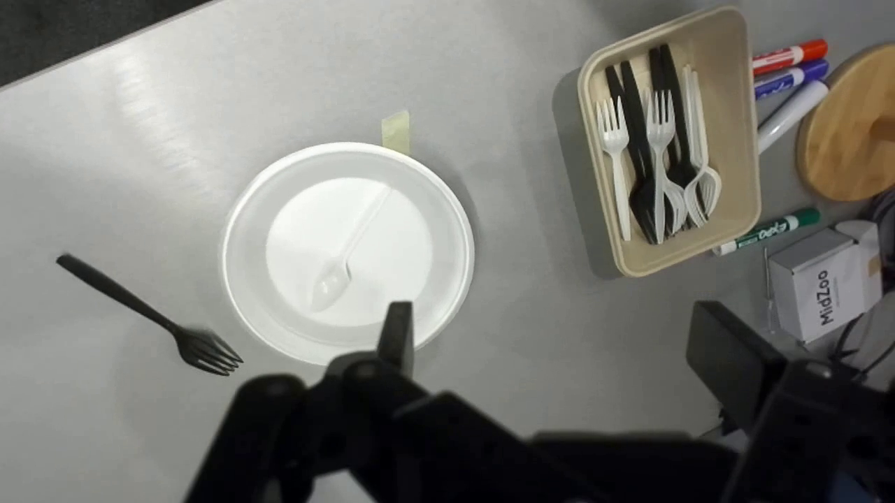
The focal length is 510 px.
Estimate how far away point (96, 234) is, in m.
0.430
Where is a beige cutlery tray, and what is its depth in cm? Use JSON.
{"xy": [727, 231], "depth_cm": 50.2}
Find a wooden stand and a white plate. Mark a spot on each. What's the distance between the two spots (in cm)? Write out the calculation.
Wooden stand: pixel (849, 133), depth: about 51.6 cm
White plate: pixel (408, 272), depth: about 49.5 cm
Gap in the image plane: about 46.3 cm
Depth gap = 51.6 - 49.5 = 2.1 cm
Straight-line distance = sqrt(gap in the image plane^2 + depth gap^2) = sqrt(46.3^2 + 2.1^2) = 46.3 cm
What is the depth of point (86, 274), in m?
0.437
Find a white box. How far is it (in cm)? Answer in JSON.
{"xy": [817, 286], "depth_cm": 56.1}
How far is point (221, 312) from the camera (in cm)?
47.8
